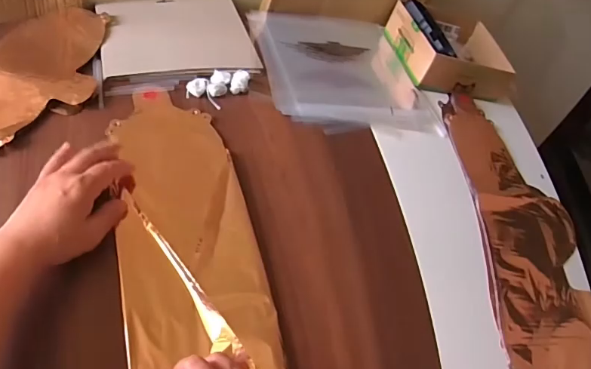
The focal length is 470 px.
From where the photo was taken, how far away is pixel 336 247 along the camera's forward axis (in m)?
0.478

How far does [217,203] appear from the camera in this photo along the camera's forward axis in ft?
1.472

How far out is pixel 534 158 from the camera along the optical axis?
691 millimetres

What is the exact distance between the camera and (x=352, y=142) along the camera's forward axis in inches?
22.04

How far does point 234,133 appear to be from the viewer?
0.515 metres

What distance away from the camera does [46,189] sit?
348 mm

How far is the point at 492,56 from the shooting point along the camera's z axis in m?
0.695

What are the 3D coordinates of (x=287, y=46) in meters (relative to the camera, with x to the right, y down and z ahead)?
(-0.001, -0.189, 0.628)

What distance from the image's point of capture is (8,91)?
0.449 metres

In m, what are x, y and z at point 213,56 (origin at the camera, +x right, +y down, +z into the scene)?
(-0.094, -0.160, 0.564)

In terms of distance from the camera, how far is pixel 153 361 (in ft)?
1.157
